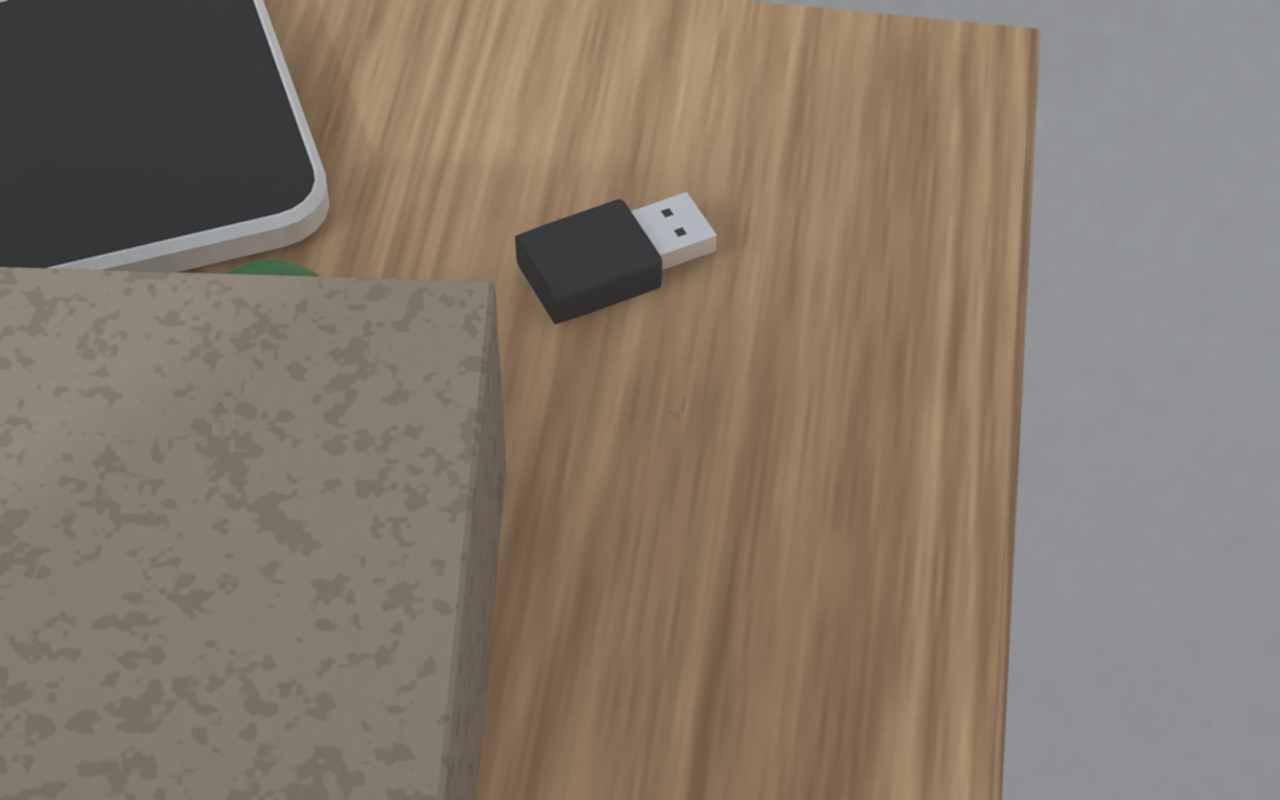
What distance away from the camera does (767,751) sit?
0.372 meters

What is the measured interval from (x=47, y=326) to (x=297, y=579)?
0.204 feet

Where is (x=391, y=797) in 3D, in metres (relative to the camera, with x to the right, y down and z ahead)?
(-0.032, 0.051, 0.312)

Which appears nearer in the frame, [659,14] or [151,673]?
[151,673]

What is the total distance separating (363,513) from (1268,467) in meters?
1.124

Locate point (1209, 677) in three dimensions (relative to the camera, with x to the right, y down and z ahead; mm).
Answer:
(306, 149, 1300)

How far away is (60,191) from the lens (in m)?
0.436

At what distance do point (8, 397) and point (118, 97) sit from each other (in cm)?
11.2

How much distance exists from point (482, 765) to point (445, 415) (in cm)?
5.7

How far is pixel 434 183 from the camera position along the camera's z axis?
1.474ft

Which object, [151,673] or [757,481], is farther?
[757,481]

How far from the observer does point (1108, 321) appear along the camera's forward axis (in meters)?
1.462

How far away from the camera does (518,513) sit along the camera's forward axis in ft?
1.315

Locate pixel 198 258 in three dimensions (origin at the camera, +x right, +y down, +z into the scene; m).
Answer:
(-0.079, -0.025, 0.432)

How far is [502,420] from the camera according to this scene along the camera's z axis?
39.4cm

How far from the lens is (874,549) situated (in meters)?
0.397

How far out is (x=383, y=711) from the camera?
1.052 ft

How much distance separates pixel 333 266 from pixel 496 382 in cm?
6.9

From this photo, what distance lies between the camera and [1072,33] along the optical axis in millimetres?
1625

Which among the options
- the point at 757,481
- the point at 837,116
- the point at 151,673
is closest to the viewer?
the point at 151,673

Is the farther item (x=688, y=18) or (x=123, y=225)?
(x=688, y=18)

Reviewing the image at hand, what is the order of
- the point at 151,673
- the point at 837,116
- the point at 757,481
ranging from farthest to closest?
the point at 837,116 → the point at 757,481 → the point at 151,673

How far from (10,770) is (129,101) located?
172 millimetres
